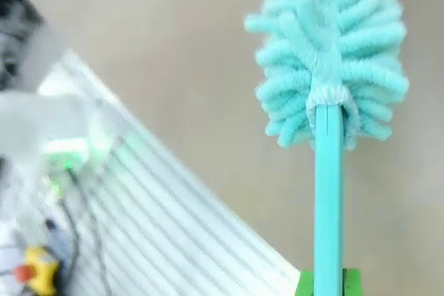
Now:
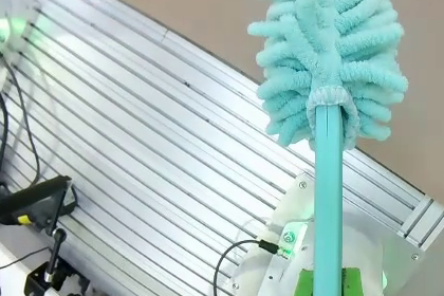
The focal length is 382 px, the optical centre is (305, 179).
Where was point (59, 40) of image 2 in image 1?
[144, 183]
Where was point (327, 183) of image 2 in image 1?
moved
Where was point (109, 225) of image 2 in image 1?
out of view
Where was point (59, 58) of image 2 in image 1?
[142, 203]
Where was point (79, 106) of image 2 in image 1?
[161, 260]
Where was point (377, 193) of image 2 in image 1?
out of view
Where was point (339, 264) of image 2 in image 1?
moved
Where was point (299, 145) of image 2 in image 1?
out of view
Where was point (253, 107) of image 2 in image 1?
out of view
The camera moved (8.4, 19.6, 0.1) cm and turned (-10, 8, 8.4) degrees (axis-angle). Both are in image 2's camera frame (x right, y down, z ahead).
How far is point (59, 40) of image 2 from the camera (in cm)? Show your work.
Same point in image 1: (144, 183)
Lens distortion: too large to triangulate
Depth ~ 53.8 cm
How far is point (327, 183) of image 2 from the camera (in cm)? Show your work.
Same point in image 1: it moved, so can't triangulate
Depth ~ 12.9 cm
